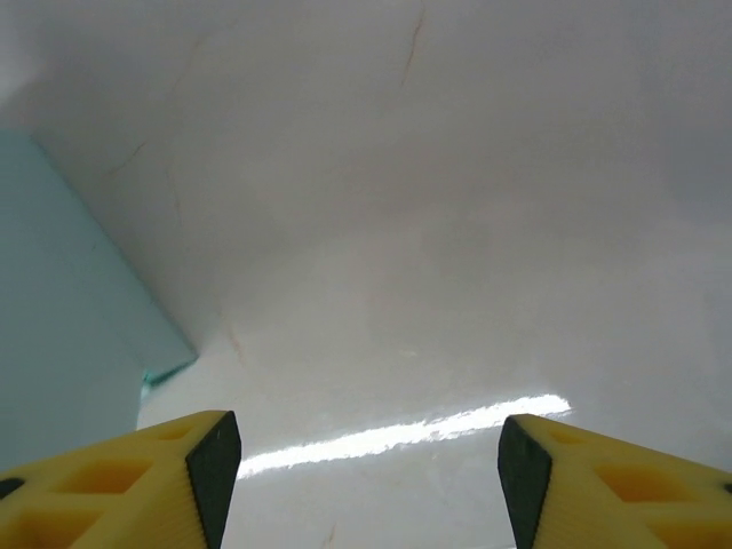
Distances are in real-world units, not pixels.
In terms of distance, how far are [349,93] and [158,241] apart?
119mm

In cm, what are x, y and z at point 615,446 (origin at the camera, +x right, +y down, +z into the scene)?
(4.3, 2.9, 7.5)

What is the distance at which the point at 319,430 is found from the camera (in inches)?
8.50

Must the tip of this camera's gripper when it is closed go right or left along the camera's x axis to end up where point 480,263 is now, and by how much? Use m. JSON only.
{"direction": "right", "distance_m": 0.049}

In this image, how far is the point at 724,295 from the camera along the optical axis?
17.8 centimetres

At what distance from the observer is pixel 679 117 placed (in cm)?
17.6

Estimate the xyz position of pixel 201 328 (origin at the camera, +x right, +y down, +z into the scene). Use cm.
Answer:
(-8.1, 2.7, 22.4)

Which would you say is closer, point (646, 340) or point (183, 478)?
point (183, 478)

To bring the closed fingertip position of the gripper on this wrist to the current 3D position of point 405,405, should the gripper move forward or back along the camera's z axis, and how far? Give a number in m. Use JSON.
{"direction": "forward", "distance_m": 0.113}

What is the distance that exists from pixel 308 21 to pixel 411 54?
50 millimetres

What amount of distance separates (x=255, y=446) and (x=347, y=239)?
11.3cm

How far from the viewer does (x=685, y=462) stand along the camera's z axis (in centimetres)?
7.0

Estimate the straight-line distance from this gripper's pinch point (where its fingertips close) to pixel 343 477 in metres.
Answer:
0.138

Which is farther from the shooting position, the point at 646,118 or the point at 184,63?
the point at 184,63

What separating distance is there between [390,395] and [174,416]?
11.4 cm

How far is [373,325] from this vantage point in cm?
20.7

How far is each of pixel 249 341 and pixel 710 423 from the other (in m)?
0.203

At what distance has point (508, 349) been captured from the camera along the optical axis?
0.642 feet

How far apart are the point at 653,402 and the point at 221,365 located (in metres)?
0.196

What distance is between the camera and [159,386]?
23.1 centimetres

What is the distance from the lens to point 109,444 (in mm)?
75

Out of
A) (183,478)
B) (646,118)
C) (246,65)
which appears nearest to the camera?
(183,478)

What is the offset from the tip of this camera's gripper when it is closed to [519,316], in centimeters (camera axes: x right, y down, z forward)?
(6.6, -1.6, 10.0)

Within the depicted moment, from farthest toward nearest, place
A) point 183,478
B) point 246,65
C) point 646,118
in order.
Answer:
point 246,65 → point 646,118 → point 183,478

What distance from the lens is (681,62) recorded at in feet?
0.573

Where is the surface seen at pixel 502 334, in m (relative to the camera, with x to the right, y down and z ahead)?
(0.061, 0.026, 0.196)

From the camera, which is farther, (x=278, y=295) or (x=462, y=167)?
(x=278, y=295)
